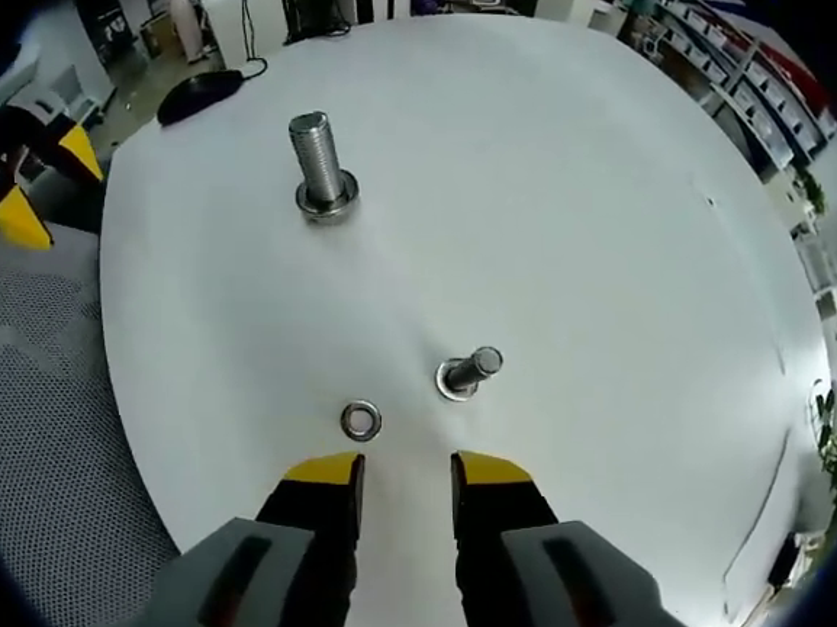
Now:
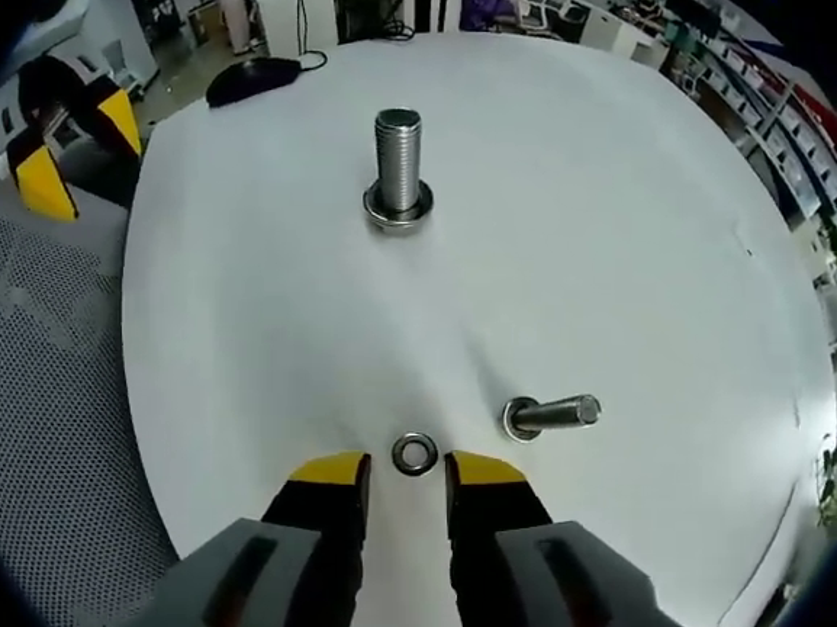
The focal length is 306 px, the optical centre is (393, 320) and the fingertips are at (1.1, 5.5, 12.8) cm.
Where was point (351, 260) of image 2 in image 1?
[291, 253]
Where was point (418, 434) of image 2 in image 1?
[363, 402]
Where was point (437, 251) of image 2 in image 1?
[369, 235]
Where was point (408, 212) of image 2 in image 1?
[337, 201]
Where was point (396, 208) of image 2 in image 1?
[325, 199]
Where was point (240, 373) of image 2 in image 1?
[211, 369]
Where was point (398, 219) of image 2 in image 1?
[329, 210]
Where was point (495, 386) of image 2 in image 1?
[430, 352]
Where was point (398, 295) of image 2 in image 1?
[334, 279]
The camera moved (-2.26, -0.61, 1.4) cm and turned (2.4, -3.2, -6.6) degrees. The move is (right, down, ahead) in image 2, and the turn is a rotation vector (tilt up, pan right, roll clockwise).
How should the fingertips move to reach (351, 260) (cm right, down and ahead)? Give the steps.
In image 1: (291, 253)
Lens distortion: too large to triangulate
Depth ≈ 15.9 cm
Right of the camera = (x − centre x) × depth / focal length = (351 − 393) × 15.9 / 306 = -2.2 cm
Down from the camera = (y − centre y) × depth / focal length = (260 − 320) × 15.9 / 306 = -3.1 cm
From the fingertips = (right, down, depth) − fingertips = (-2.2, -3.1, 15.9) − (1.1, 5.5, 12.8) = (-3.3, -8.6, 3.1) cm
Would closing now pinch that exact spot? no
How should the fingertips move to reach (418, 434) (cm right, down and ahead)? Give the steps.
In image 1: (363, 402)
Lens distortion: small
Corrected for the turn = (363, 402) rotated by (-2.4, 3.2, 6.6) degrees = (370, 412)
Shift in x = 370 − 418 = -48 px
Pixels from centre = 370 − 393 = -23 px
Depth = (focal length × move right − pixels from centre × move ahead) / shift = (306 × (-2.26) − (-23) × 1.4) / (-48) = (-691.56 − (-32.2)) / (-48) = -659.36 / (-48) = 13.7 cm
Right of the camera ≈ 1.2 cm
Down from the camera ≈ 5.4 cm
From the fingertips = (right, down, depth) − fingertips = (1.2, 5.4, 13.7) − (1.1, 5.5, 12.8) = (0.1, -0.1, 0.9) cm
Would closing now pinch that exact spot? maybe
